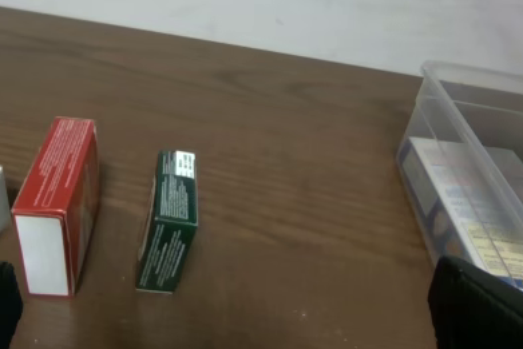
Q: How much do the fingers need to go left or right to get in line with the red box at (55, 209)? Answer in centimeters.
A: Approximately 8.1 cm to the left.
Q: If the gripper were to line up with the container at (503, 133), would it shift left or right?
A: It's right for the container at (503, 133).
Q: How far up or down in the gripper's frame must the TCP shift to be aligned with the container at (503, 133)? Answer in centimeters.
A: It's 10.2 cm down.
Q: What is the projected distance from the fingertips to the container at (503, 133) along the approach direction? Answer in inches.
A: About 10.9 in.
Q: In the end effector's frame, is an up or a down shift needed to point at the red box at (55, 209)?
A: You'd move down.
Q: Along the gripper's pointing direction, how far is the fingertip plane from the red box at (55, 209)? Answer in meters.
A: About 0.110 m.
